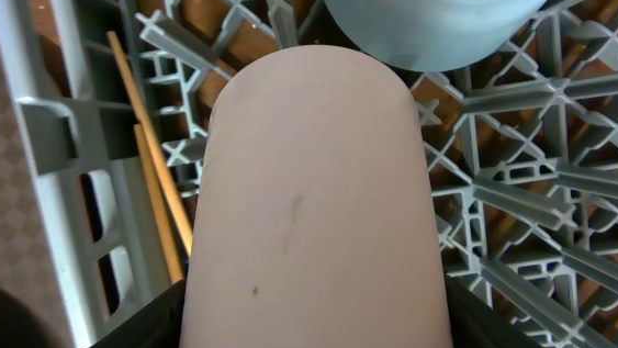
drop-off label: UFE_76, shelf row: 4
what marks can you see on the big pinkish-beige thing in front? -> a faint dark smudge and a small dark speck
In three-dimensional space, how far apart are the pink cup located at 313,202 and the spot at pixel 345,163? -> 1.1 cm.
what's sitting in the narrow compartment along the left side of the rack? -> two thin wooden-looking sticks
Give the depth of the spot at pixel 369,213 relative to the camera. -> 7.3 cm.
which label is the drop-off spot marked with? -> the drop-off spot is labelled UFE_76.
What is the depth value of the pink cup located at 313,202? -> 7.2 cm.
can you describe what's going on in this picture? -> it's a close view down onto a grey plastic rack that looks like a dish drainer. a smooth pinkish-beige rounded object, maybe a cup, fills the middle between dark gripper parts, and a pale bluish rounded piece sits at the top. a couple of thin wooden-looking sticks are in the left side compartment.
